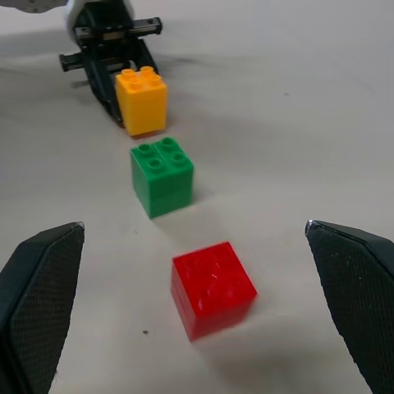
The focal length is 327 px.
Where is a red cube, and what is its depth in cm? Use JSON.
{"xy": [211, 287], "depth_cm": 14.2}
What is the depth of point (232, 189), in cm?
22.9
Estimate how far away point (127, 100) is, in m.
0.236
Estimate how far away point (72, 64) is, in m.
0.287
